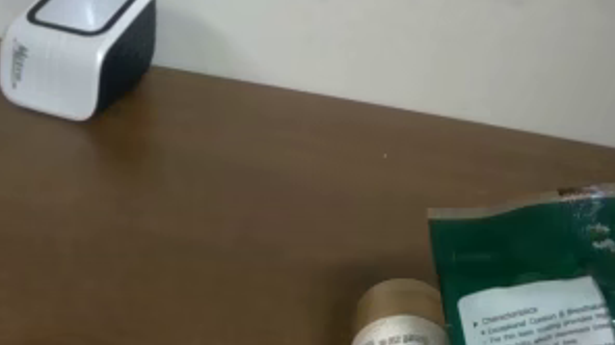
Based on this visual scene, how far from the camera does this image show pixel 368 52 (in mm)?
612

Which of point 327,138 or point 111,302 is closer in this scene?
point 111,302

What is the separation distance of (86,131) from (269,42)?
0.192 meters

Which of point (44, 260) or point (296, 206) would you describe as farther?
point (296, 206)

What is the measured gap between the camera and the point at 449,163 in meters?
0.549

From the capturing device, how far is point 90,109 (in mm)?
517

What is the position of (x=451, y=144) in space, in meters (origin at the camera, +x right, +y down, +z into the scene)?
(0.123, -0.024, 0.581)

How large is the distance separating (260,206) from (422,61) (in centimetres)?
23.7

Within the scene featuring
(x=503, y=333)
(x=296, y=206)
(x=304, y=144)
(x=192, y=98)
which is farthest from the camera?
(x=192, y=98)

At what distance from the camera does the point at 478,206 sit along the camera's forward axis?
495mm

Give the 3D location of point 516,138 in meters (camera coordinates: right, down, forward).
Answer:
(0.186, -0.031, 0.607)

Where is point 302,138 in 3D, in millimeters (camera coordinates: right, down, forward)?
(-5, -28, 551)

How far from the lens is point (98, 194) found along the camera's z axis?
1.454 feet

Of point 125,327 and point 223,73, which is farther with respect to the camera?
point 223,73

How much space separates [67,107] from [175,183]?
0.414ft

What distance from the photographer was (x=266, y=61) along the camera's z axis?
0.629 metres

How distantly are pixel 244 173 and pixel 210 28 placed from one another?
192mm

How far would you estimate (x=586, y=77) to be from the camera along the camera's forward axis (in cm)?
59.6

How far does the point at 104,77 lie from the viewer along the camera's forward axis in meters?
0.517

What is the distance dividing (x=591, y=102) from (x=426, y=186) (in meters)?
0.202

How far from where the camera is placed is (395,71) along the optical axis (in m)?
0.616

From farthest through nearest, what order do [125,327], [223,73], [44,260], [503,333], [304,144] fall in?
[223,73]
[304,144]
[44,260]
[125,327]
[503,333]

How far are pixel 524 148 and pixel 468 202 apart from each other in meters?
0.127
